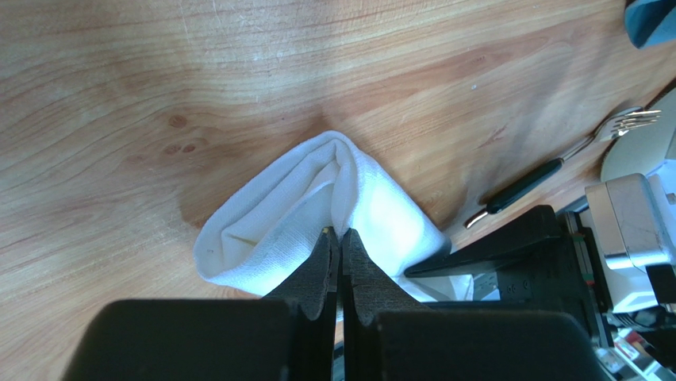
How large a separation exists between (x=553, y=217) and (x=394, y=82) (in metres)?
0.137

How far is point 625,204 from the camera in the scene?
15.5 cm

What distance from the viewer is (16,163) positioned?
9.5 cm

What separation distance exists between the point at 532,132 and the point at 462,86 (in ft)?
0.372

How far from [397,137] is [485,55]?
0.193ft

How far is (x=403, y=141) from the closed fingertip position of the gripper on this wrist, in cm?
6.5

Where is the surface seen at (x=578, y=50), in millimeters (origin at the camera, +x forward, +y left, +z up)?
(212, -147, 90)

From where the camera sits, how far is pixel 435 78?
0.532 ft

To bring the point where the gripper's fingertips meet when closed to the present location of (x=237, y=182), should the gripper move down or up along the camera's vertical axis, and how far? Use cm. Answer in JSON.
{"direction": "up", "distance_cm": 2.3}

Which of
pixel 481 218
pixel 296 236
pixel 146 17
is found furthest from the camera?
pixel 481 218

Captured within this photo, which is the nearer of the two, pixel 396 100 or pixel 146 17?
pixel 146 17

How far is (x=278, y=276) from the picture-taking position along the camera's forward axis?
14.8 cm

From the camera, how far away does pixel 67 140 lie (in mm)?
98

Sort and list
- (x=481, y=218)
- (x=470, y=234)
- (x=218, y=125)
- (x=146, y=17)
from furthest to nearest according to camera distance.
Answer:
1. (x=470, y=234)
2. (x=481, y=218)
3. (x=218, y=125)
4. (x=146, y=17)

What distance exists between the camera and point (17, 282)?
0.118m

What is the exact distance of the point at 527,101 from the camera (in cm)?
22.0

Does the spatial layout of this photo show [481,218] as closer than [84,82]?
No

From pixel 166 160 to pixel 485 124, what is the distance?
0.180 m

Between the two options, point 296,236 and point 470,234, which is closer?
point 296,236

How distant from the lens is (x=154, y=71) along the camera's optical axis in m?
0.098

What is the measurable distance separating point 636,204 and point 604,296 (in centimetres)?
6.1

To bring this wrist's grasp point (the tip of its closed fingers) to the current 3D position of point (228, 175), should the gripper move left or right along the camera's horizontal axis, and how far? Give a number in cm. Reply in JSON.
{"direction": "left", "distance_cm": 4.5}

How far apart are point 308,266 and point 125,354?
71 millimetres

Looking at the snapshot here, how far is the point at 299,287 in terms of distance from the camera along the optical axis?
8.4 centimetres

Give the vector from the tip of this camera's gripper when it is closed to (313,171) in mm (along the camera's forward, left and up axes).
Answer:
(-1, 12, 28)

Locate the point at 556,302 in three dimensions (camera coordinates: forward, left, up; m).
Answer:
(0.205, -0.129, -0.065)

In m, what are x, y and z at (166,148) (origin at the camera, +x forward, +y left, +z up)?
(0.115, 0.060, 0.015)
